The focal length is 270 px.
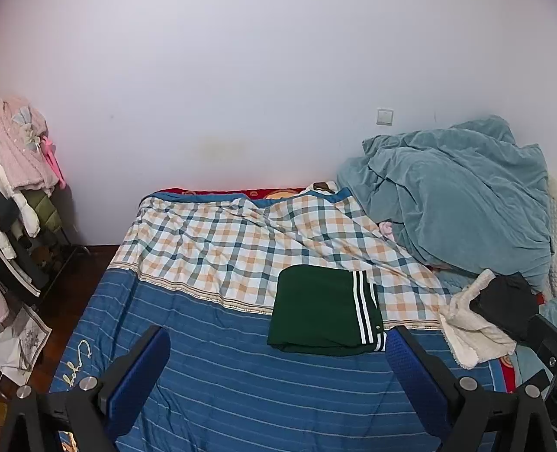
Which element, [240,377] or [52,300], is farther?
[52,300]

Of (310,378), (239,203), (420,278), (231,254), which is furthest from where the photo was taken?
(239,203)

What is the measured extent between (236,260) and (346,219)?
453 mm

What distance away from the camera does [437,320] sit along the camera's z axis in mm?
706

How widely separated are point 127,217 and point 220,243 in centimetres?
86.3

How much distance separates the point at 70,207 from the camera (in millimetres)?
1446

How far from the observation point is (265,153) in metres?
1.25

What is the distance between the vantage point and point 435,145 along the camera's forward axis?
93.6 centimetres

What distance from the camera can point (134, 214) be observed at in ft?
4.87

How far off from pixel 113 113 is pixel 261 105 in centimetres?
76.8

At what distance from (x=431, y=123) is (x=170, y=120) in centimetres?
124.7

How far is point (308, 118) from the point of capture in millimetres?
1137

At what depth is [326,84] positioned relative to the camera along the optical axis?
103.0 cm

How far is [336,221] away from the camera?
40.10 inches

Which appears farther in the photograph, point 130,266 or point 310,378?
point 130,266

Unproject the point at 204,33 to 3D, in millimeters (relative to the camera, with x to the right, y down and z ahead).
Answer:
(-307, -829, 889)

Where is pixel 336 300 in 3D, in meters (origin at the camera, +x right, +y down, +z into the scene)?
(0.168, 0.215, 0.742)

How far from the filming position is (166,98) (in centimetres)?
107.6

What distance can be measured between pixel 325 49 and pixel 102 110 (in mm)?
1117

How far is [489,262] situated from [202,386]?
973mm

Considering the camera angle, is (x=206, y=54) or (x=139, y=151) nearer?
(x=206, y=54)

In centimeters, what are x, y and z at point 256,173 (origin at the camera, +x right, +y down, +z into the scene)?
(-10.7, -26.6, 131.7)

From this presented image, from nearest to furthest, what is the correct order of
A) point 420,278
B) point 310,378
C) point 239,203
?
point 310,378 → point 420,278 → point 239,203
